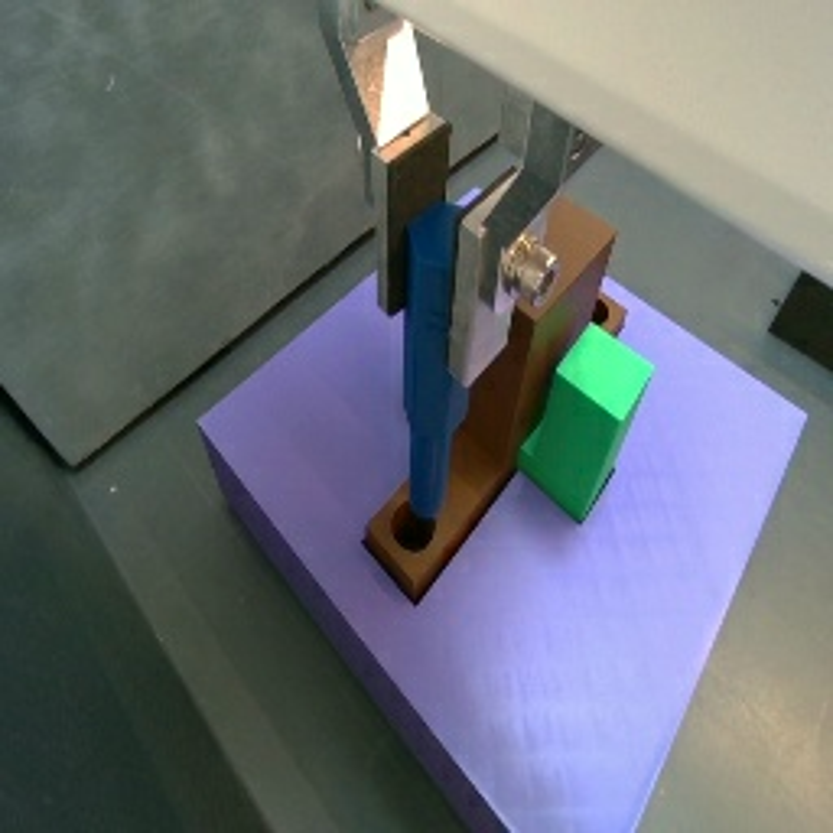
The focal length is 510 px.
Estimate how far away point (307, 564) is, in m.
0.223
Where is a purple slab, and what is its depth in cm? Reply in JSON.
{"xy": [548, 678], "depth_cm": 20.1}
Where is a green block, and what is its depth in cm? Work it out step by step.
Location: (597, 388)
Edge pixels: (548, 405), (622, 439)
Apparent span = √((622 - 548)² + (439 - 405)²) = 81 px
Real span ≈ 3.1 cm
Depth = focal length · real span / apparent span = 510 · 3.1 / 81 = 19.5 cm
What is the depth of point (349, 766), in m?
0.233
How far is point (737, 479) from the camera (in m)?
0.248
